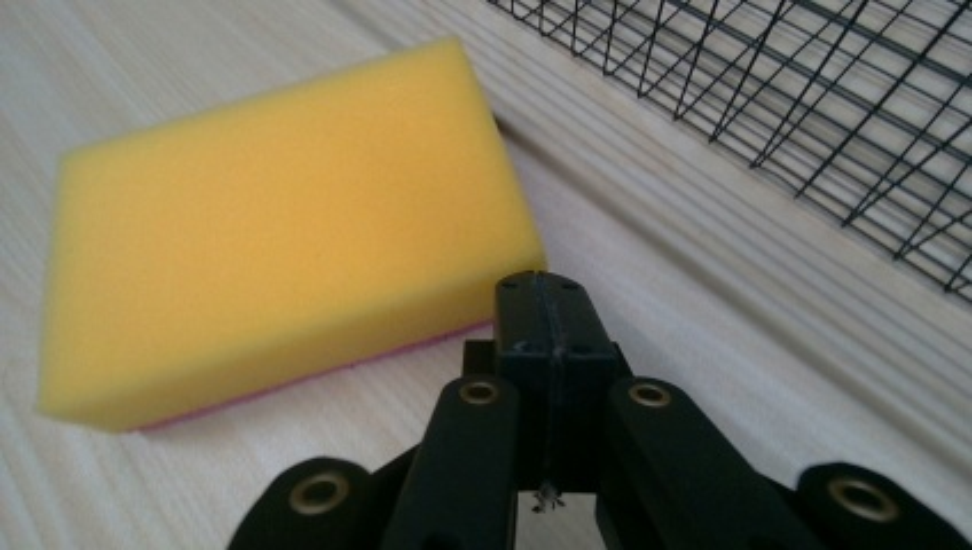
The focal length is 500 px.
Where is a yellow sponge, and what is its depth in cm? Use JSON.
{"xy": [294, 230], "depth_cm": 11.1}
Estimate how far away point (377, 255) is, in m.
0.106
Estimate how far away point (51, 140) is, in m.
0.170
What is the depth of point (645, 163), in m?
0.142
